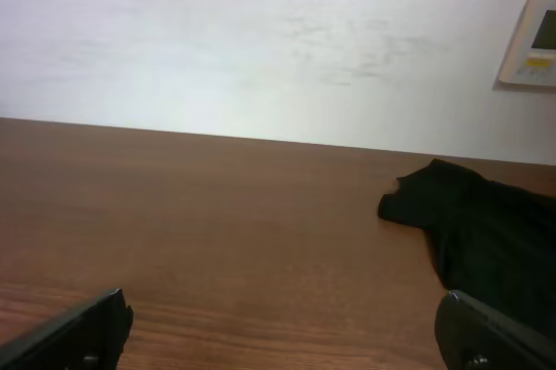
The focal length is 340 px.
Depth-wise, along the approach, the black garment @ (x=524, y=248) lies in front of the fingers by 23.4 cm.
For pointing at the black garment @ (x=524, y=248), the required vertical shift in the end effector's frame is down.
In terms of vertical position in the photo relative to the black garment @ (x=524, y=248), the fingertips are further down.
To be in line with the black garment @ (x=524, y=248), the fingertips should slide 26.7 cm to the right.
